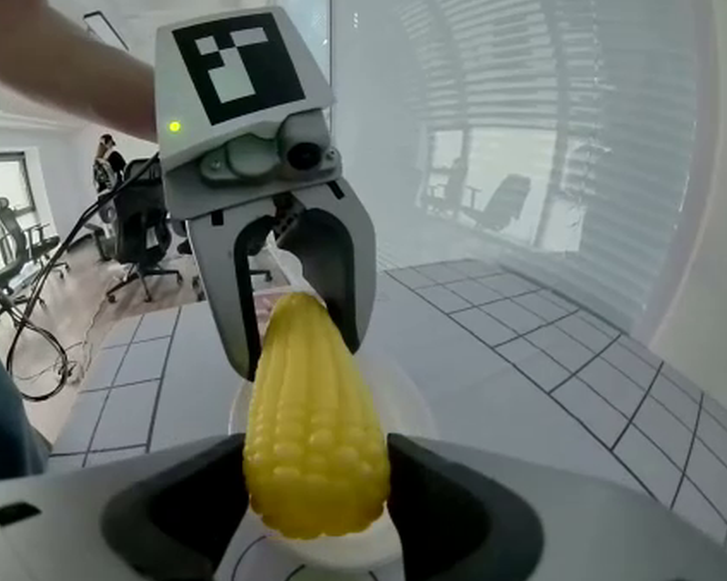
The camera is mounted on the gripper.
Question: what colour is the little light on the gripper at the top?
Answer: the little light is yellow-green.

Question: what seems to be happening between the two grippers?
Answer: handing over a corn cob

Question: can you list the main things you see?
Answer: two grippers, a corn cob, a white plate, a table with grid lines, office chairs, cables, a person's arm

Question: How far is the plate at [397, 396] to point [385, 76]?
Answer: 81 cm

